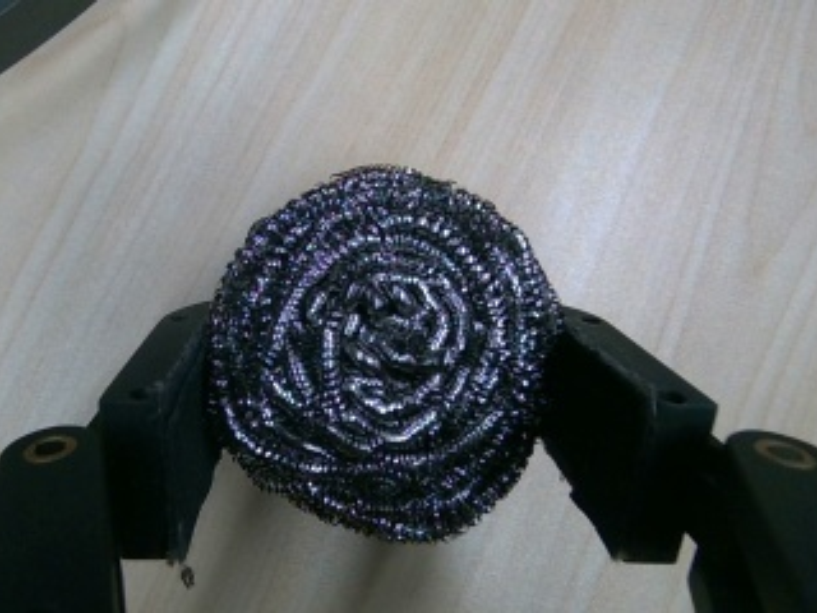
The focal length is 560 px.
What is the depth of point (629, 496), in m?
0.071
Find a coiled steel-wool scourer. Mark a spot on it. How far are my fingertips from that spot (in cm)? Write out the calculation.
Where the fingertips would meet: pixel (376, 343), depth ≈ 11.4 cm
Coiled steel-wool scourer: pixel (384, 317), depth ≈ 8.1 cm
Forward = object depth - fingertip depth = 8.1 - 11.4 = -3.3 cm
Right of the fingertips ≈ -0.2 cm
Down from the fingertips ≈ -0.6 cm
Distance = √(forward² + right² + down²) = √((-3.3)² + (-0.2)² + (-0.6)²) = 3.4 cm
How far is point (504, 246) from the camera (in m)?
0.084
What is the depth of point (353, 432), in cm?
8.0
